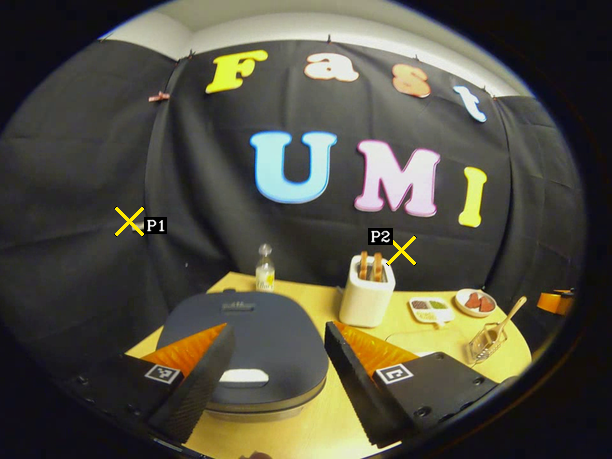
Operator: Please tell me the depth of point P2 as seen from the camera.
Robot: Roughly 74 cm
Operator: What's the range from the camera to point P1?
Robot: Roughly 61 cm
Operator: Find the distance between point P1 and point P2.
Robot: Roughly 112 cm
